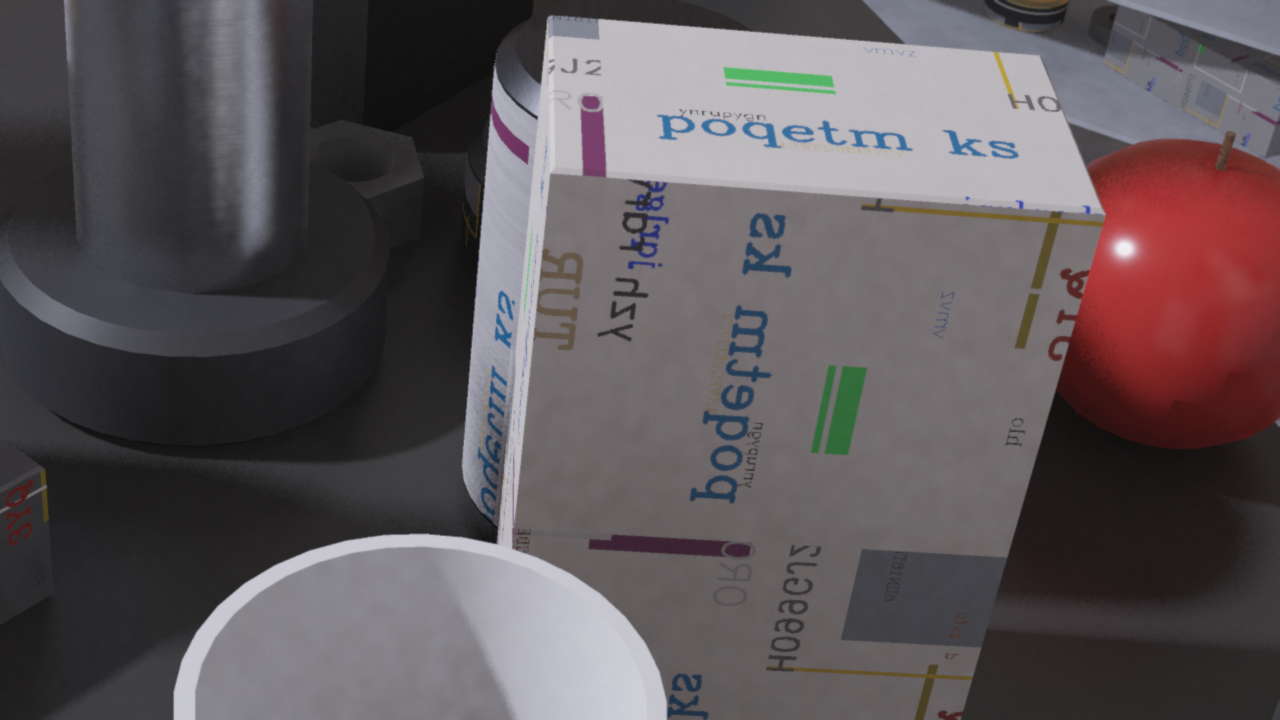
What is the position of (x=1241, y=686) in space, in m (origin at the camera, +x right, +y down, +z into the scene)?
(0.142, 0.077, 0.496)

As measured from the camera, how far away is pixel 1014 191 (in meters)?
0.366

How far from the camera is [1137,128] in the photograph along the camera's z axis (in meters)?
2.005

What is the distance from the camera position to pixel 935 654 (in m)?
0.427

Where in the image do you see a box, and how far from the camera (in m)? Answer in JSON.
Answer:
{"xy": [791, 353], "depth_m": 0.380}

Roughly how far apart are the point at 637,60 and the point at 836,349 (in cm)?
6.5

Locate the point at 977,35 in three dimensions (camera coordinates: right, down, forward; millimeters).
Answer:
(341, -328, 2126)

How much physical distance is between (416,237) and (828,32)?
0.206 meters

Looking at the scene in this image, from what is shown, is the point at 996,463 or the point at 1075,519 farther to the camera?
the point at 1075,519

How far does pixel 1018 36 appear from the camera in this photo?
2.135 metres

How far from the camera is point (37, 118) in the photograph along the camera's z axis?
639 mm

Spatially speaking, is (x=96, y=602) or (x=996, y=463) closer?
(x=996, y=463)

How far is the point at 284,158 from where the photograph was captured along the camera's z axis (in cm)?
50.8

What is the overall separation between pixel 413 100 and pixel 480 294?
0.624ft

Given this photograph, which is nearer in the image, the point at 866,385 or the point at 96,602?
the point at 866,385

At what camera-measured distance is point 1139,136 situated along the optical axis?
199.3 cm

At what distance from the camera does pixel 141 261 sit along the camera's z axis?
511 mm

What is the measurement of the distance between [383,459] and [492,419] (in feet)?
0.161
